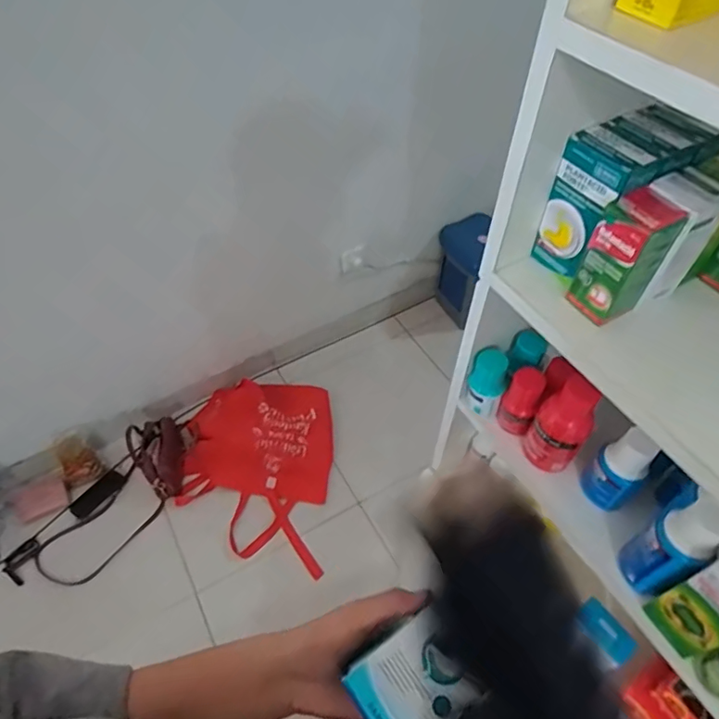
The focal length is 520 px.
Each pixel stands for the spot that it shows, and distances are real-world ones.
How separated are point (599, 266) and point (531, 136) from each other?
0.393ft

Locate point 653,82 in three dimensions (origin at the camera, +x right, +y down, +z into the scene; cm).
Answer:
(17.2, -16.2, 30.5)

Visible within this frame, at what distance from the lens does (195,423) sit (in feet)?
5.077

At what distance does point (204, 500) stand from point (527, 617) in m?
1.323

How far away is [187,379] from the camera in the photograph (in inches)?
65.21

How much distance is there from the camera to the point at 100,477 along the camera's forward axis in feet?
5.026

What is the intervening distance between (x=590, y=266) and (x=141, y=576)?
4.596ft

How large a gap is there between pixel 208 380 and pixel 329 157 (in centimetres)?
84.0

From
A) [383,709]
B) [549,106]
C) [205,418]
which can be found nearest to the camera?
[383,709]

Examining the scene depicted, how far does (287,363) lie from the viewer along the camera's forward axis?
1.832 meters

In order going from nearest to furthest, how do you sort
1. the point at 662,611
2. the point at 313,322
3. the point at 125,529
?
the point at 662,611 → the point at 125,529 → the point at 313,322

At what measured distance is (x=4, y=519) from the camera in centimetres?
148.0

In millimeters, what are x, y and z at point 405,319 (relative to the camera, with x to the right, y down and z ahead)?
(170, -150, 1933)

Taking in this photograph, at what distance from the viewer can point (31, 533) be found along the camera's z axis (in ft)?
4.756

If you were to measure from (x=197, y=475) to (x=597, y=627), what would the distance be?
3.796ft

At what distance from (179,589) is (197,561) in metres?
0.081

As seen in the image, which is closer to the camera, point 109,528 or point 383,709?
point 383,709

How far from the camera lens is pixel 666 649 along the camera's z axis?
557mm

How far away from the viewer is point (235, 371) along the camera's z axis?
1.753 meters

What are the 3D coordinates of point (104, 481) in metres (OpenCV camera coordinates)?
(-0.750, 0.358, 1.531)

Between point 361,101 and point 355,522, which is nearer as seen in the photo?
point 361,101

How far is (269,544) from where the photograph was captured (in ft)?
4.728

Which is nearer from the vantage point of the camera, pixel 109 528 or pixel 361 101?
pixel 361 101
